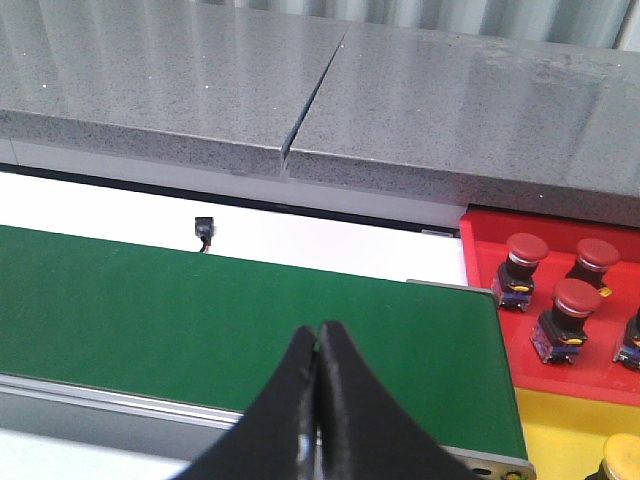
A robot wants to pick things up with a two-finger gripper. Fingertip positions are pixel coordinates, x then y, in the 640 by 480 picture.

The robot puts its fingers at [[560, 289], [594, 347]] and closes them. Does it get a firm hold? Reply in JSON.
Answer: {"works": true}

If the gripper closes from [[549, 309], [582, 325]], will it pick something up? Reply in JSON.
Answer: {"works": false, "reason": "too_narrow"}

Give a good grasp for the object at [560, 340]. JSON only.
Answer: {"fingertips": [[531, 301], [601, 334]]}

